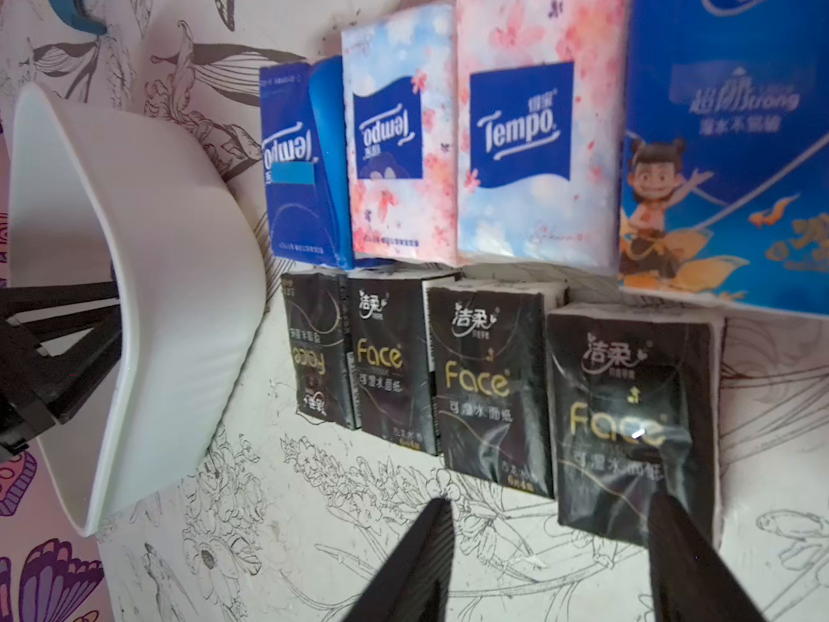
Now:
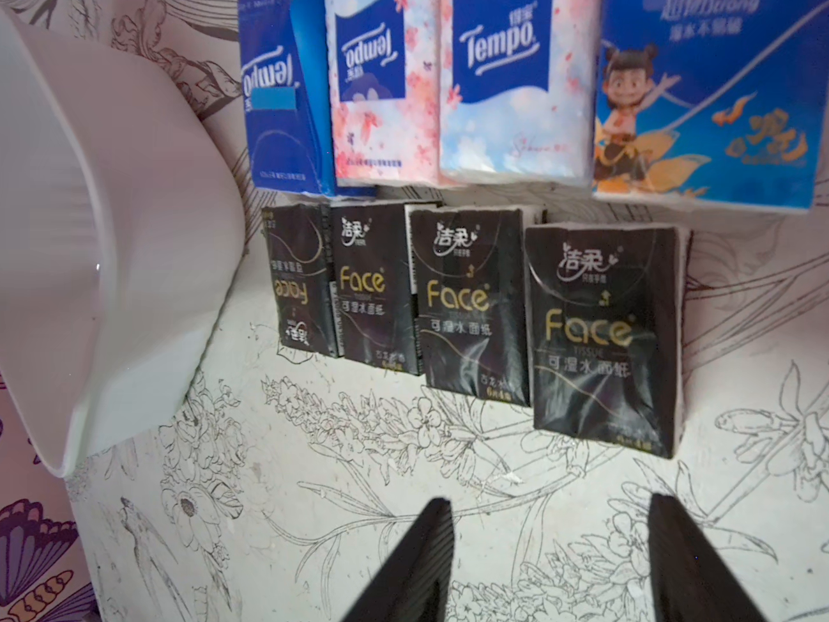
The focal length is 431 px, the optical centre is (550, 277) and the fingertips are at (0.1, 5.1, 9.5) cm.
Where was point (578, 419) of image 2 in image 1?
[606, 519]
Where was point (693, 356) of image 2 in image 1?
[730, 449]
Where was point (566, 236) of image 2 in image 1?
[590, 325]
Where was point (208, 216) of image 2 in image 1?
[229, 278]
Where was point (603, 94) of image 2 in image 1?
[629, 186]
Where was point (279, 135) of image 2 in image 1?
[298, 209]
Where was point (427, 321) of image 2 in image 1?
[445, 402]
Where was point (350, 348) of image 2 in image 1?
[368, 422]
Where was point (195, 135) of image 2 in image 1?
[218, 195]
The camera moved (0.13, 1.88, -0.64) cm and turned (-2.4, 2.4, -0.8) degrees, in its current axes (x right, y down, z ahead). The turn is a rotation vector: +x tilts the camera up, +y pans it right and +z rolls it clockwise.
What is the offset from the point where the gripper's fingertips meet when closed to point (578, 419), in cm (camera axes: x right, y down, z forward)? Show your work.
Same point in image 1: (606, 519)
Lens distortion: small
Corrected for the turn = (606, 519) rotated by (2.4, -2.4, 0.8) degrees = (584, 495)
Parallax in y = 495 - 419 = 76 px
Pixels from centre = 495 - 277 = 218 px
Depth = (focal length * move down - pixels from centre * move ahead) / parallax = (431 * 1.88 - 218 * (-0.64)) / 76 = (810.28 - (-139.52)) / 76 = 949.8 / 76 = 12.5 cm
Right of the camera: about 0.8 cm
Down from the camera: about 3.8 cm
From the fingertips = (right, down, depth) - fingertips = (0.8, 3.8, 12.5) - (0.1, 5.1, 9.5) = (0.7, -1.3, 3.0) cm
If I closed now, would that point be between the fingertips? no
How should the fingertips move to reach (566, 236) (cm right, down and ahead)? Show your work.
Same point in image 1: (590, 325)
Lens distortion: small
Corrected for the turn = (590, 325) rotated by (2.4, -2.4, 0.8) degrees = (571, 307)
Parallax in y = 307 - 236 = 71 px
Pixels from centre = 307 - 277 = 30 px
Depth = (focal length * move down - pixels from centre * move ahead) / parallax = (431 * 1.88 - 30 * (-0.64)) / 71 = (810.28 - (-19.2)) / 71 = 829.48 / 71 = 11.7 cm
Right of the camera = (x - centre x) * depth / focal length = (566 - 550) * 11.7 / 431 = 0.4 cm
Down from the camera = (y - centre y) * depth / focal length = (236 - 277) * 11.7 / 431 = -1.1 cm
From the fingertips = (right, down, depth) - fingertips = (0.4, -1.1, 11.7) - (0.1, 5.1, 9.5) = (0.3, -6.2, 2.2) cm
If I closed now, would that point be between the fingertips? no
